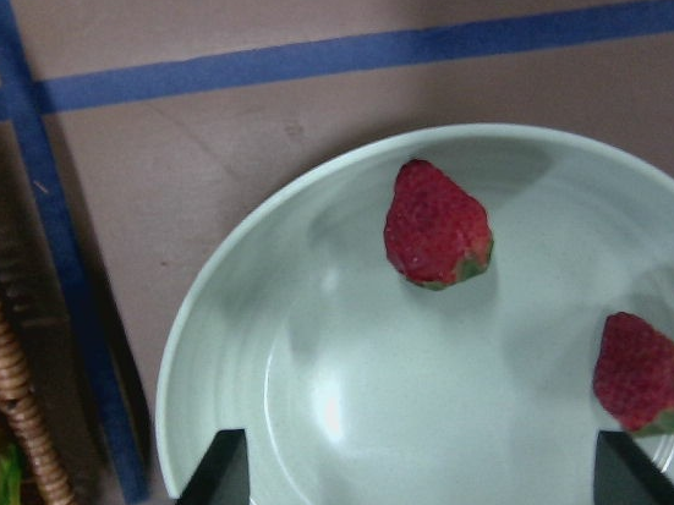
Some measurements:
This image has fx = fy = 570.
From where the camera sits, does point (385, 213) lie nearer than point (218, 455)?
no

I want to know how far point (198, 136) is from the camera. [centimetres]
approx. 18.0 cm

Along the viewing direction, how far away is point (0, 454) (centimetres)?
approx. 15.6 cm

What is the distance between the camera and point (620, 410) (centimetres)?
approx. 17.8 cm

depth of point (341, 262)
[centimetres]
approx. 18.3 cm

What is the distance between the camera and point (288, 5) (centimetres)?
approx. 16.7 cm

